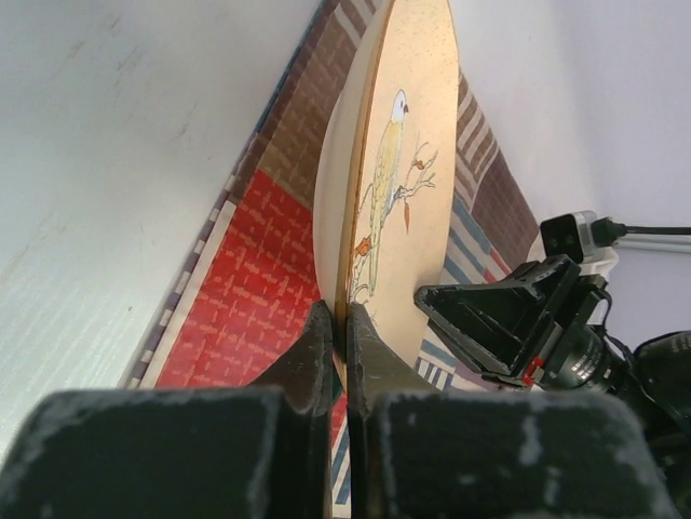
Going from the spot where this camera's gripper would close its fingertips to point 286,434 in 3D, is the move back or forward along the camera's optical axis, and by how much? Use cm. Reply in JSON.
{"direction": "back", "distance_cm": 10.1}

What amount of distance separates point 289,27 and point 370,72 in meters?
0.130

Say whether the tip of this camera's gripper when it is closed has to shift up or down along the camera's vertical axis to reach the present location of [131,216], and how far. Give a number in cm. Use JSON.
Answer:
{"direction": "up", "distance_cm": 3.7}

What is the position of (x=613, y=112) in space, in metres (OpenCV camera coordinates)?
(0.416, -0.231, 0.653)

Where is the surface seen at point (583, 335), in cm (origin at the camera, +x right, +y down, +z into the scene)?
(16.6, 5.3, 29.4)

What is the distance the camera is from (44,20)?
0.149 metres

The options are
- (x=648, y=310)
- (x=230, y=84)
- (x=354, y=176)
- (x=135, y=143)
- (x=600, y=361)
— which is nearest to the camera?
(x=354, y=176)

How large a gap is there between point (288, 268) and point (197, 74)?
112mm

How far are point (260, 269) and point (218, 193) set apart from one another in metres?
0.048

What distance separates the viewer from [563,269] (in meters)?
0.298

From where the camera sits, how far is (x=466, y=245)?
1.376 ft

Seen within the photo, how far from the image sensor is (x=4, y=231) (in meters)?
0.147

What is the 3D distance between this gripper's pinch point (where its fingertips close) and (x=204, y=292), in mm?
89

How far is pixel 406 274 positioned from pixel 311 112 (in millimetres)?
114

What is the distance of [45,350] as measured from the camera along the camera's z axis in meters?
0.160

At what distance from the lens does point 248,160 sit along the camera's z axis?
21.7 centimetres

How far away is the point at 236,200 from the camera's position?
0.702ft

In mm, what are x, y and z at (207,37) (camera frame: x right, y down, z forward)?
(-66, -104, 194)

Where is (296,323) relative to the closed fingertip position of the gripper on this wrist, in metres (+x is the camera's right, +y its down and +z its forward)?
(-0.030, 0.020, 0.108)

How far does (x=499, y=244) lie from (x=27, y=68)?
444 millimetres

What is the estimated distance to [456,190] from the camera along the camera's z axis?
38.9 centimetres

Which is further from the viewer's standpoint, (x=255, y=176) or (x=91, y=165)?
(x=255, y=176)

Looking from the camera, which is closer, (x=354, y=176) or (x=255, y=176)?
(x=354, y=176)

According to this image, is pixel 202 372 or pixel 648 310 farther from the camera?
pixel 648 310

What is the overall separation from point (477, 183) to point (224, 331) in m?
0.302

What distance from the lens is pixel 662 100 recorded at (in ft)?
1.971

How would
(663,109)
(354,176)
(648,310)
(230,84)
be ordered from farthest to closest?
(648,310) > (663,109) > (230,84) > (354,176)
